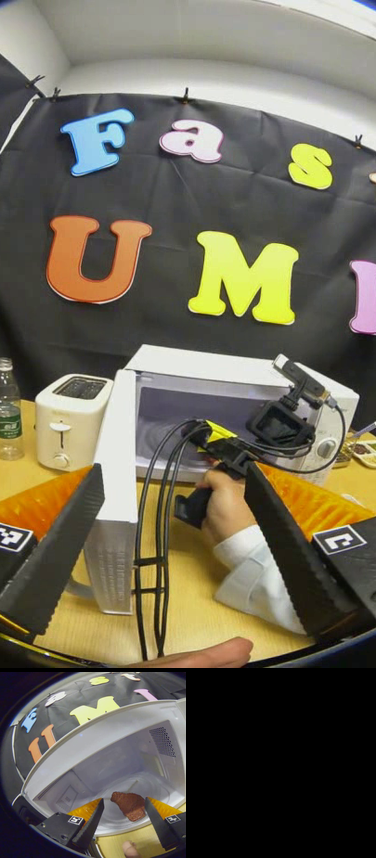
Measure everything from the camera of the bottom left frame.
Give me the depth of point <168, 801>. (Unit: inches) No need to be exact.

5 inches.

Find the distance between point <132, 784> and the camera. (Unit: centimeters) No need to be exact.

28 centimeters.

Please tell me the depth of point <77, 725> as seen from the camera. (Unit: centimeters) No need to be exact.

48 centimeters.

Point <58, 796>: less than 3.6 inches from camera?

No.

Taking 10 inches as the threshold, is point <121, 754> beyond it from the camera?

Yes.

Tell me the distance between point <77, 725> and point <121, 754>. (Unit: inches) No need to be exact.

14 inches.

